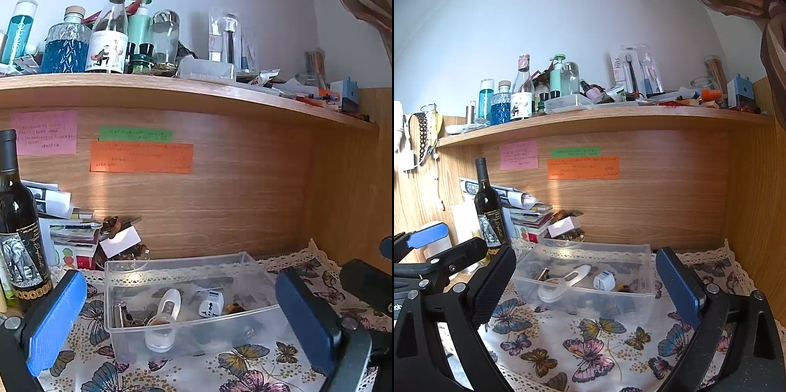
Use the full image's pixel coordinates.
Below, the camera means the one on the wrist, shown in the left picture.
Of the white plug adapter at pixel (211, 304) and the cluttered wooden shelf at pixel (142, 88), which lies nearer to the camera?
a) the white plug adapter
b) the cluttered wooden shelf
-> b) the cluttered wooden shelf
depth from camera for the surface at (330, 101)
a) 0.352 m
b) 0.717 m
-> a) 0.352 m
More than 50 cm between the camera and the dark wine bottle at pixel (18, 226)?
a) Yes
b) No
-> b) No
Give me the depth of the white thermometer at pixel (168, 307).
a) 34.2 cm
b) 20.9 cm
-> a) 34.2 cm
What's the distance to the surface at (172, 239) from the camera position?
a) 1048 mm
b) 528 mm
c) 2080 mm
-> b) 528 mm
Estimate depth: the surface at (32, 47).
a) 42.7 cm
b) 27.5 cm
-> b) 27.5 cm
